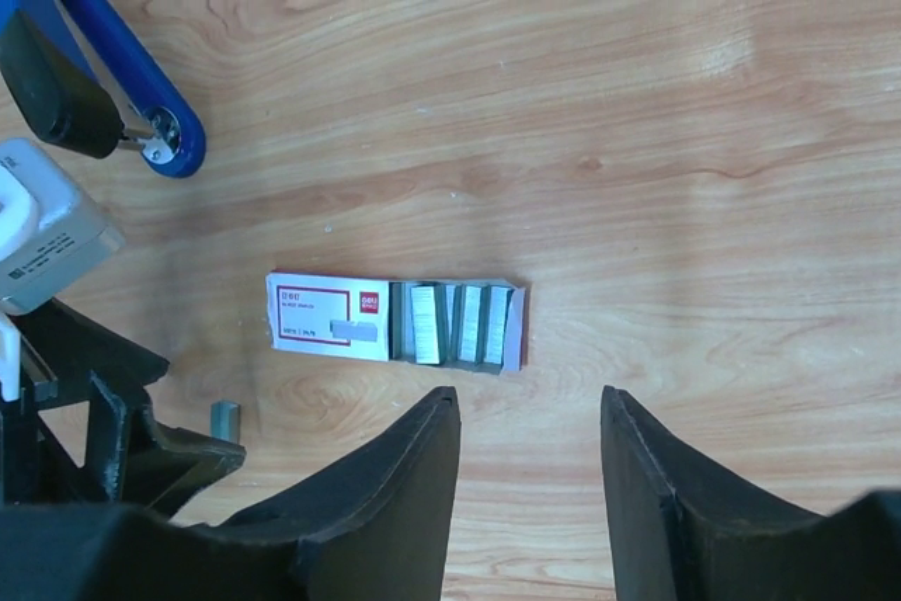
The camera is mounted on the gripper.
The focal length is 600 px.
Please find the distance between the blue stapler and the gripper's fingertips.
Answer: 0.242 m
